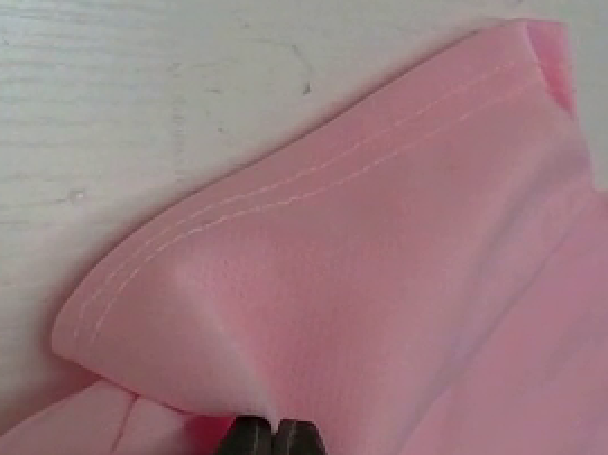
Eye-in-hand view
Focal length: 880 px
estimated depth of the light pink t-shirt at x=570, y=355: 25.8 cm
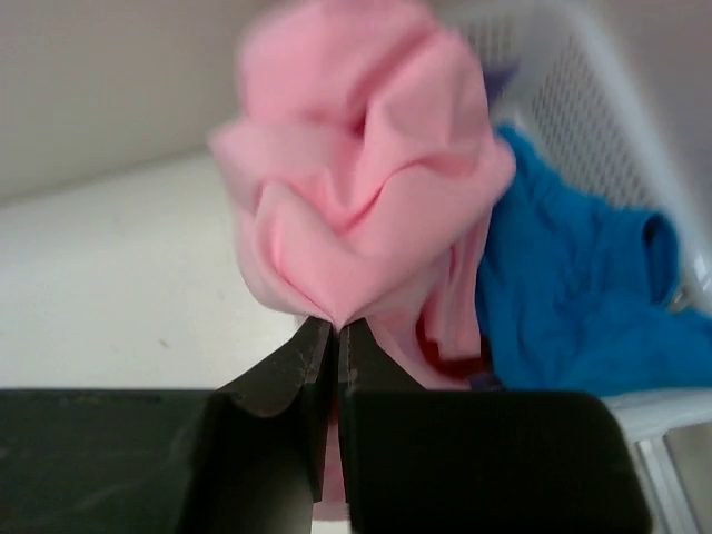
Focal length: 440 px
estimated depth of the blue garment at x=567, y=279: 32.5 cm
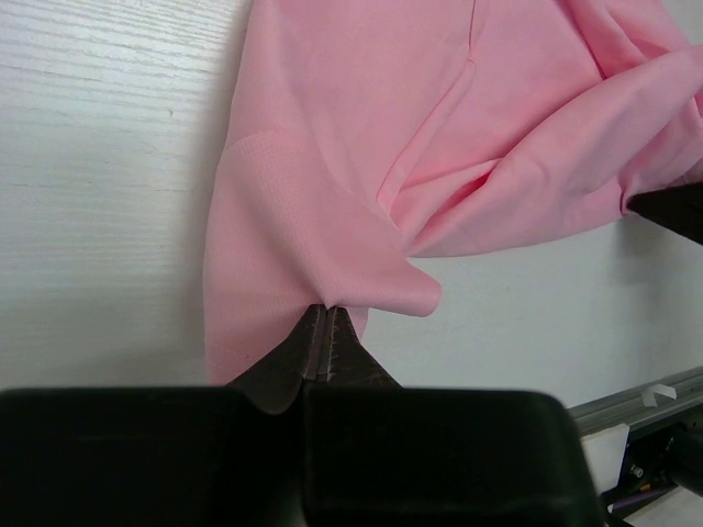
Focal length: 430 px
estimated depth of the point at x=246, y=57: 18.9 cm
